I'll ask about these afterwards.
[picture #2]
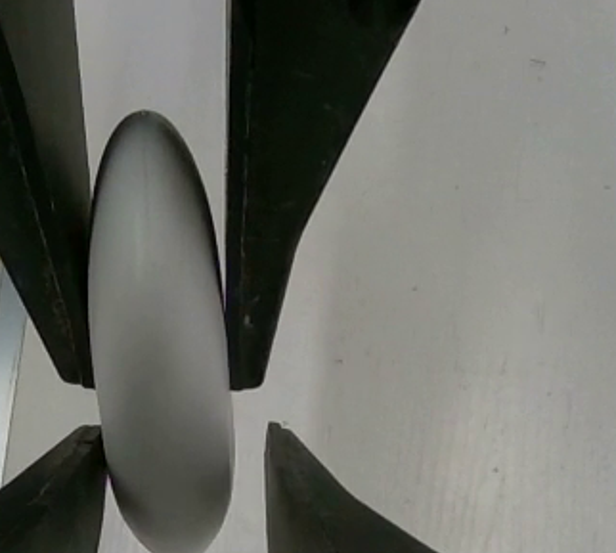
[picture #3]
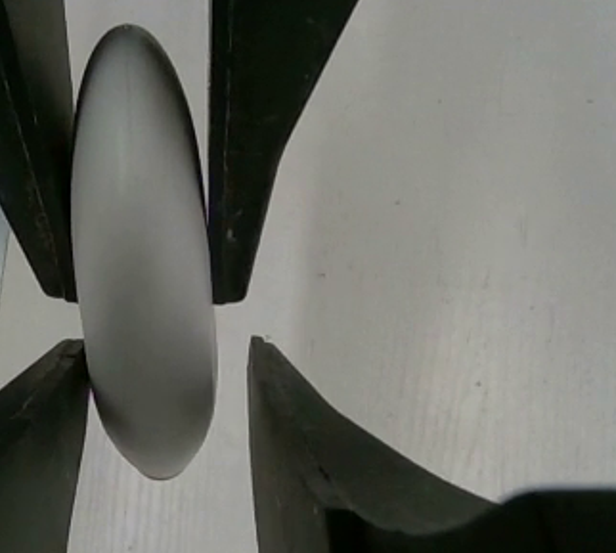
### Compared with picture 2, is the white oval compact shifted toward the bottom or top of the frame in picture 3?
top

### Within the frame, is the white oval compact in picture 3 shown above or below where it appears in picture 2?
above

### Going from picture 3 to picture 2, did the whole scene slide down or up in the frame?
down

